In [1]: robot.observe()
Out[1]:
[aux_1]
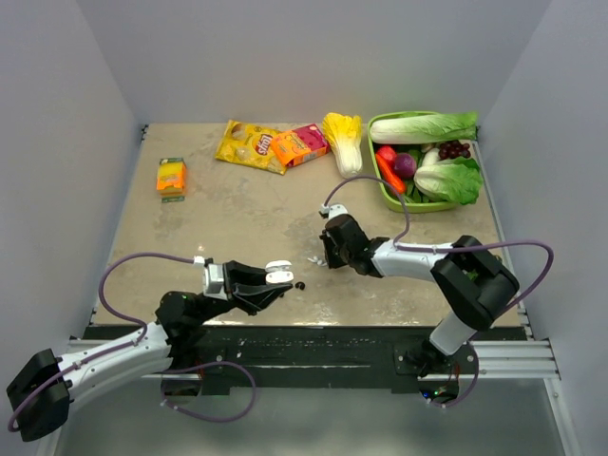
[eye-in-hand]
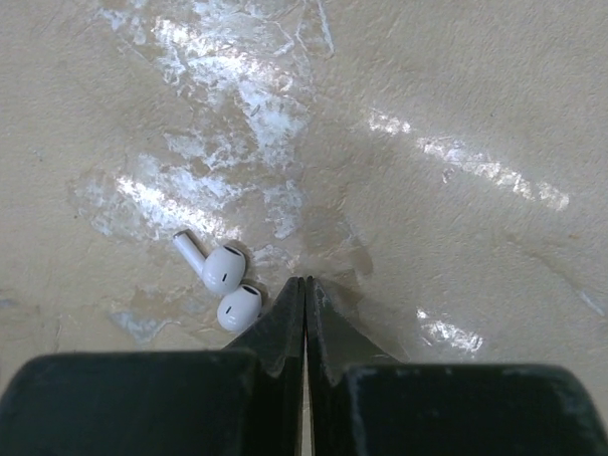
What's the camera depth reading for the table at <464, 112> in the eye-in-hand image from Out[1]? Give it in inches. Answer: 5.3
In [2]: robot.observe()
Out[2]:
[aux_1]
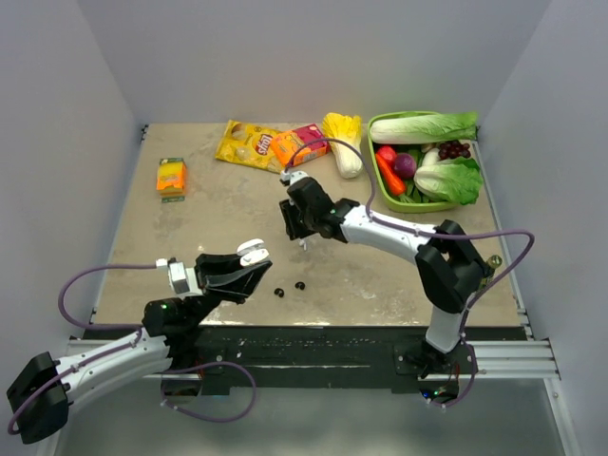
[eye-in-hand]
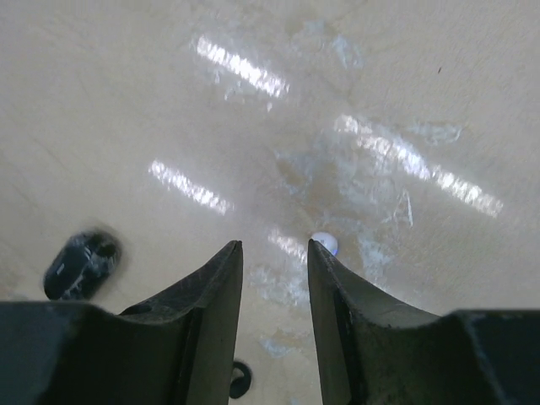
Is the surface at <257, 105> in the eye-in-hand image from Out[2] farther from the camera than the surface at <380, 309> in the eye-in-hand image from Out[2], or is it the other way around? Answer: surface at <257, 105> in the eye-in-hand image from Out[2]
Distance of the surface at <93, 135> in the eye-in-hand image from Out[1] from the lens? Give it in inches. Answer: 6.2
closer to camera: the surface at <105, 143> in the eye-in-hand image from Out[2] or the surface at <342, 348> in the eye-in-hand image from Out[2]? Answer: surface at <342, 348> in the eye-in-hand image from Out[2]
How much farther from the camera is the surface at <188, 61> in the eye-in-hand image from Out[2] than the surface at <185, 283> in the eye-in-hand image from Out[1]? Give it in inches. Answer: 2.4
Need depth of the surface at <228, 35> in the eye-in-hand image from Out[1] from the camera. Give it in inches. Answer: 5.6
